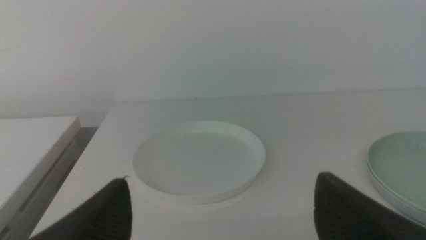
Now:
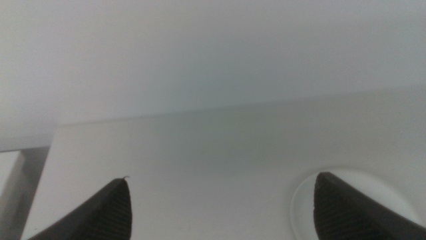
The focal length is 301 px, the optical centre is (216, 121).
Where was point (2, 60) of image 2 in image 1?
[71, 19]
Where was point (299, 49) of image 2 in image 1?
[358, 24]
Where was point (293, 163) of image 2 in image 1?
[357, 133]
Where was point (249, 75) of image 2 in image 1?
[304, 52]
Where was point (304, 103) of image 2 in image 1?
[363, 92]
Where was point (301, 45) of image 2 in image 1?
[360, 20]
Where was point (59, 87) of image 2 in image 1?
[116, 53]
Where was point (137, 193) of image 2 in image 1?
[181, 147]
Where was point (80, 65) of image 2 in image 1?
[139, 29]
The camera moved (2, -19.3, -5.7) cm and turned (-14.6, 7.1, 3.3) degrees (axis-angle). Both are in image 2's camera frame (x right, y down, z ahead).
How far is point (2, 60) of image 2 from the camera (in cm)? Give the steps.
Match in image 1: (71, 19)
Lens distortion: small
Without the rotation = (71, 19) rotated by (14.6, -7.1, -3.3) degrees = (-12, -78)
Disparity in y = -78 − 60 = -138 px
Pixels from centre = -78 − 121 = -199 px
Depth = (focal length × move down − pixels from centre × move ahead) ÷ disparity = (301 × (-19.3) − (-199) × (-5.7)) ÷ (-138) = (-5809.3 − 1134.3) ÷ (-138) = -6943.6 ÷ (-138) = 50.3 cm
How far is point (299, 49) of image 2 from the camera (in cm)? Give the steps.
Match in image 1: (358, 24)
Lens distortion: small
Without the rotation = (358, 24) rotated by (14.6, -7.1, -3.3) degrees = (321, -71)
Disparity in y = -71 − 49 = -120 px
Pixels from centre = -71 − 121 = -192 px
Depth = (focal length × move down − pixels from centre × move ahead) ÷ disparity = (301 × (-19.3) − (-192) × (-5.7)) ÷ (-120) = (-5809.3 − 1094.4) ÷ (-120) = -6903.7 ÷ (-120) = 57.5 cm
